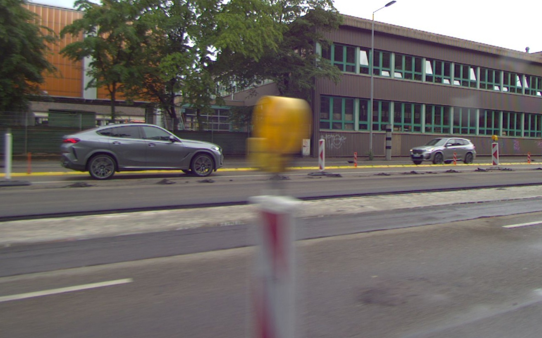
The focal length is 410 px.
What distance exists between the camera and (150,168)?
14.2m

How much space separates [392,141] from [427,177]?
21.5m

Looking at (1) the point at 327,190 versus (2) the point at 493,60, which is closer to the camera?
(1) the point at 327,190

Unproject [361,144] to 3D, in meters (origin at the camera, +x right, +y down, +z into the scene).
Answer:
(7.15, -1.90, 31.65)

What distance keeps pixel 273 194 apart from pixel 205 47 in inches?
624

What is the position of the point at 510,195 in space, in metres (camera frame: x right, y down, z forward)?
(5.90, 0.63, 9.58)

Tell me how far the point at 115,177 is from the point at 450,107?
3308 cm

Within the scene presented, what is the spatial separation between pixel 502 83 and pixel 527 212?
38005 mm

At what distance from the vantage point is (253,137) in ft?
92.3

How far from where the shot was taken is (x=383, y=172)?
518 inches

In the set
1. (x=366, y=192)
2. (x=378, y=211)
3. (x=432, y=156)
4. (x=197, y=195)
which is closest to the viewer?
(x=378, y=211)

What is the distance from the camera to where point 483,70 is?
3767 cm

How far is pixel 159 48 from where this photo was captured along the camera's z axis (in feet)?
85.7

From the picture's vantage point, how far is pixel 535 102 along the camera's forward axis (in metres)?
41.2

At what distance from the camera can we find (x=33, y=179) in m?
9.76

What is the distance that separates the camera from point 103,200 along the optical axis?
7.84m

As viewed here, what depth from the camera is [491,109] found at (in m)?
38.5

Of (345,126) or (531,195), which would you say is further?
(345,126)

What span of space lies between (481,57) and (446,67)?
183 inches

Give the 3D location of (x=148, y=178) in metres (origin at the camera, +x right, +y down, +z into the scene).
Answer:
(-2.95, 0.22, 10.25)

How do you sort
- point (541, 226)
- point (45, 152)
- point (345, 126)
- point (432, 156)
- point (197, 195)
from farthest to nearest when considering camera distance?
point (345, 126) > point (432, 156) > point (45, 152) > point (197, 195) > point (541, 226)

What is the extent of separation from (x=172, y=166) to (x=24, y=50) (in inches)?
594

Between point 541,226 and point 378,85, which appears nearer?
point 541,226
